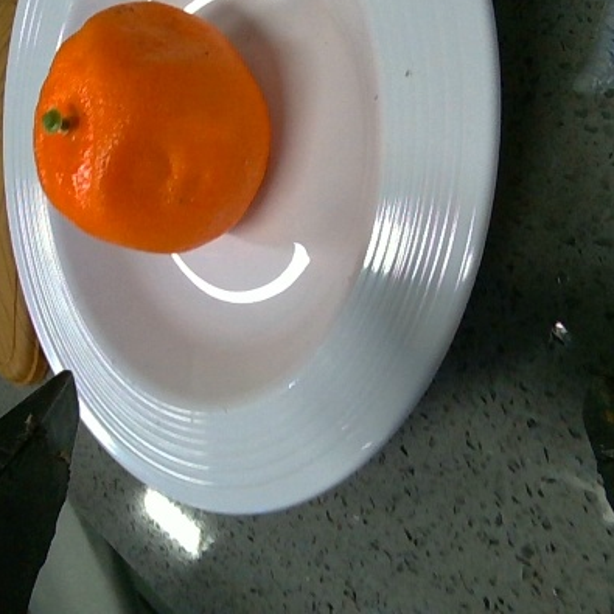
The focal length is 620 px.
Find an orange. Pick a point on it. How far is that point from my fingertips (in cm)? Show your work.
Where the fingertips would meet: at (316, 387), depth ~ 10.0 cm
Orange: at (151, 132), depth ~ 16.4 cm
Forward = object depth - fingertip depth = 16.4 - 10.0 = 6.4 cm
Right of the fingertips ~ -3.9 cm
Down from the fingertips ~ -5.3 cm
Distance = sqrt(forward**2 + right**2 + down**2) = sqrt(6.4**2 + (-3.9)**2 + (-5.3)**2) = 9.2 cm
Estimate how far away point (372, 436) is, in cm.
14.0
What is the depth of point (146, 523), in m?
0.28
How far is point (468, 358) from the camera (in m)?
0.16
